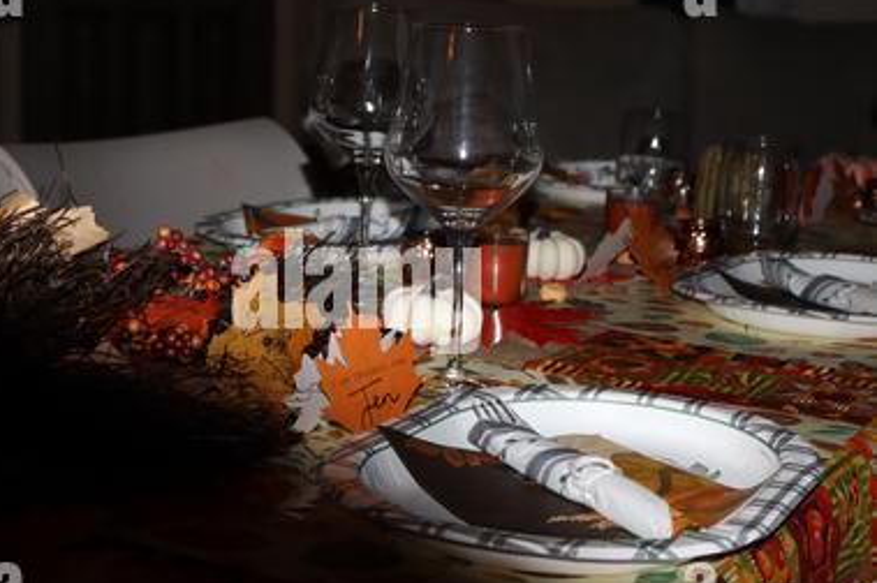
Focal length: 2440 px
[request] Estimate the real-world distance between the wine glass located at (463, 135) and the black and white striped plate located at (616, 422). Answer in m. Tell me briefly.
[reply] Around 0.21 m, point to point.
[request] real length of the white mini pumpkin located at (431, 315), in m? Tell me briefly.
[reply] It's about 0.07 m long.
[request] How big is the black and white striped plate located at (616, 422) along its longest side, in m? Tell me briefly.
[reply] Around 0.29 m long.
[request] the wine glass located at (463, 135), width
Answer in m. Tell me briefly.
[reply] Somewhere near 0.09 m.
